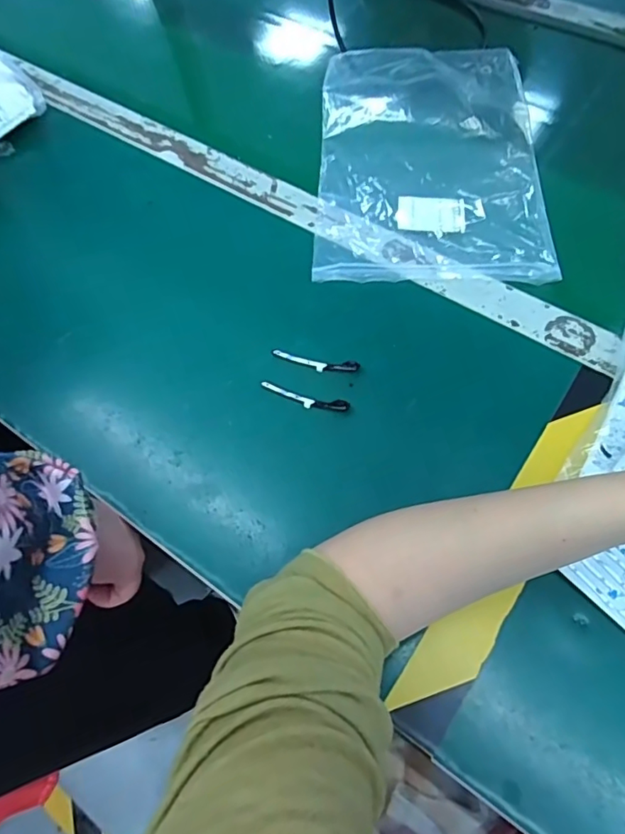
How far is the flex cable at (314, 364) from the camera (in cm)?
43.8
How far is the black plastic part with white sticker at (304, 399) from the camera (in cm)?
42.3
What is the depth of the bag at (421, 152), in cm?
54.2
